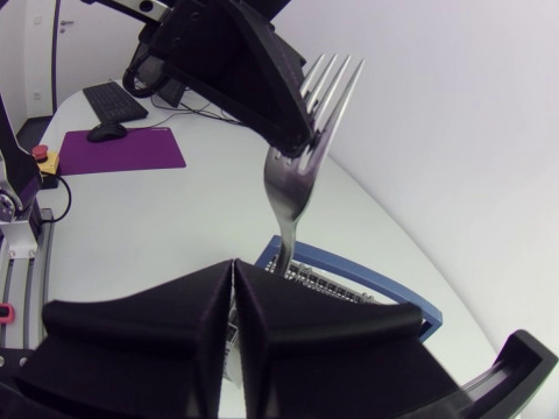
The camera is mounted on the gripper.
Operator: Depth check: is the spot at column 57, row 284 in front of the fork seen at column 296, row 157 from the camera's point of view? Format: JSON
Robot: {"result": false}
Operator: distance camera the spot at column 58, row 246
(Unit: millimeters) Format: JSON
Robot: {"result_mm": 342}
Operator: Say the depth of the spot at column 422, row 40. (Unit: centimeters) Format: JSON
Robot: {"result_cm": 59.0}
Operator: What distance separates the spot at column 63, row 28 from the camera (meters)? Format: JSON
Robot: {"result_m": 1.409}
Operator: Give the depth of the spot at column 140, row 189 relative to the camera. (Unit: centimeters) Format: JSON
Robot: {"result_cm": 53.0}
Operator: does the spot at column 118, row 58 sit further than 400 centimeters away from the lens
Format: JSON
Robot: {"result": false}
